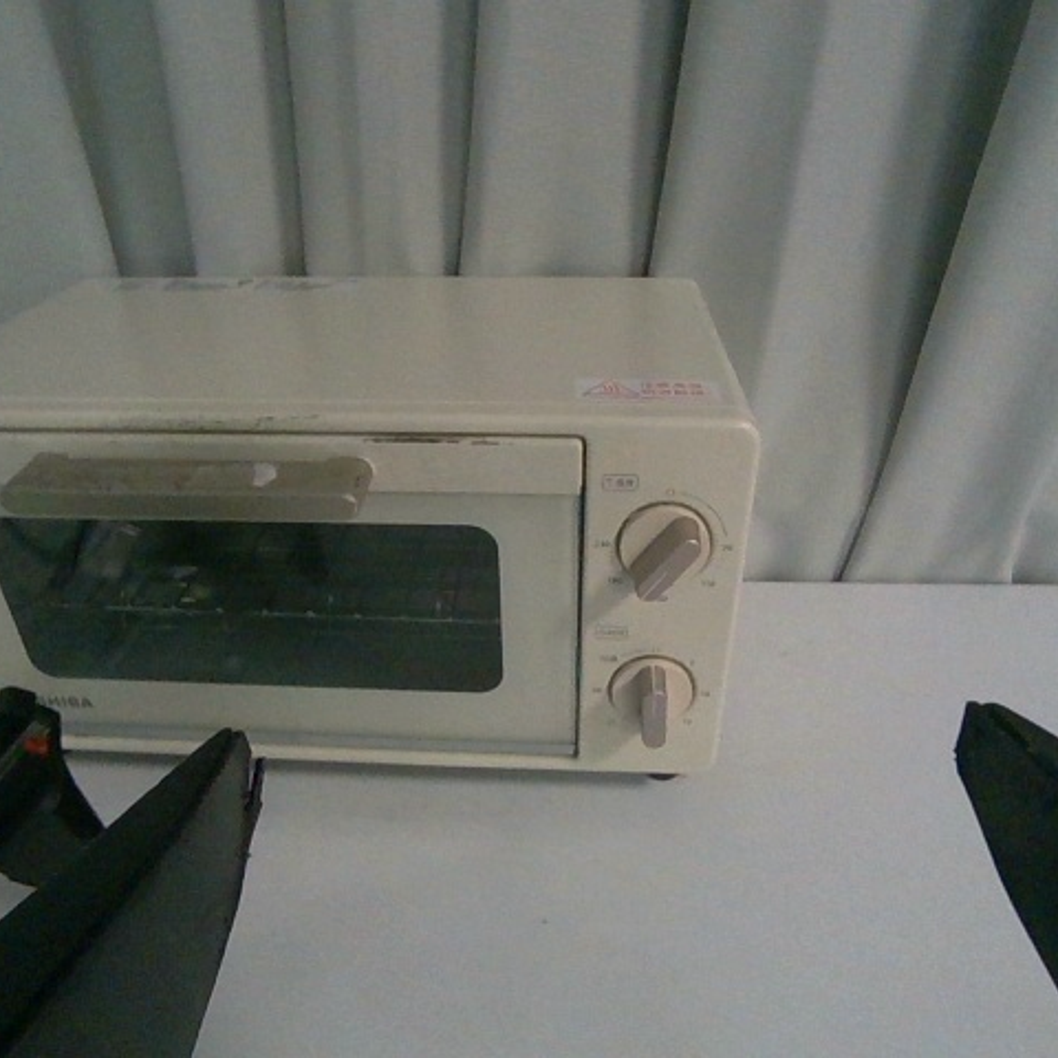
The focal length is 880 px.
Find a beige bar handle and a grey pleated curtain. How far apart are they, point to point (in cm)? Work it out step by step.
Beige bar handle: at (190, 481), depth ~ 31.6 cm
Grey pleated curtain: at (851, 265), depth ~ 47.8 cm
Offset across the image ~ 33.0 cm
Depth offset = 47.8 - 31.6 = 16.2 cm
Distance = sqrt(offset across the image**2 + depth offset**2) = sqrt(33.0**2 + 16.2**2) = 36.8 cm
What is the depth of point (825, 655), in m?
0.533
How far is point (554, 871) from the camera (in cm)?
39.9
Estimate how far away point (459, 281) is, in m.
0.479
